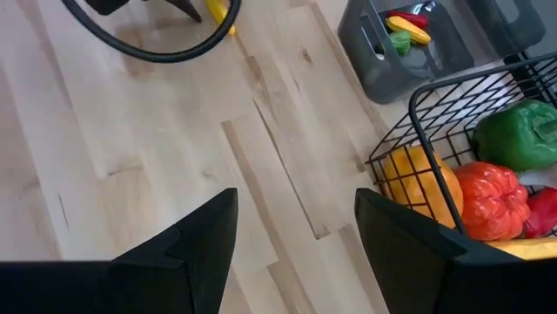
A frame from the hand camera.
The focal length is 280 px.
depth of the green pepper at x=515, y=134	29 centimetres
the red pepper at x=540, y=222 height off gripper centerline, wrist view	Down by 12 centimetres
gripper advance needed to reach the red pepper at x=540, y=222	16 centimetres
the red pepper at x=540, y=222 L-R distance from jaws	Right by 28 centimetres
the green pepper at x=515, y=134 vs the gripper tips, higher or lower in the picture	Higher
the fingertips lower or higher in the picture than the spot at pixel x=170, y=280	Higher
